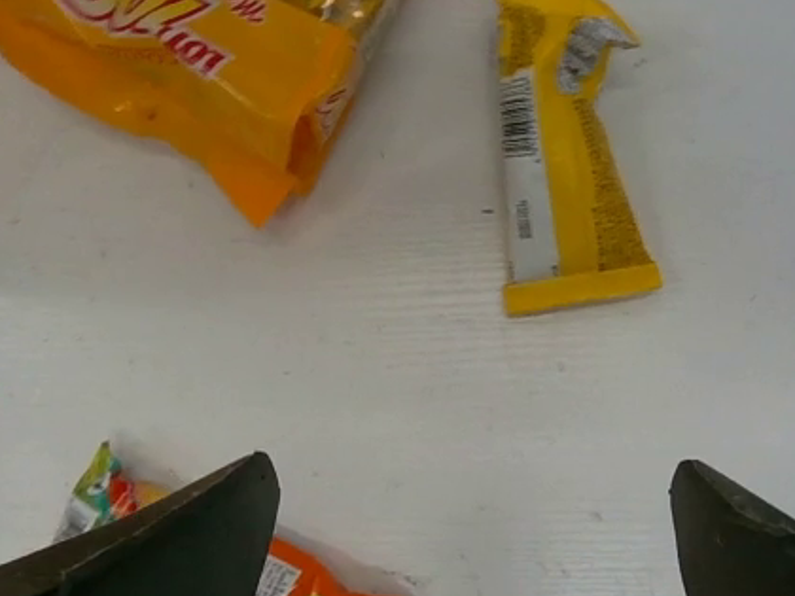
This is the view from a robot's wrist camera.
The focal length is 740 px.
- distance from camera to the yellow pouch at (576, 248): 29.7 centimetres.
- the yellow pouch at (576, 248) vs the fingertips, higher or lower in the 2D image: Higher.
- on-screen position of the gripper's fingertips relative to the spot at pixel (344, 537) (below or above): Above.
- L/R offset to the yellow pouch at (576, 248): 3.4 centimetres right.
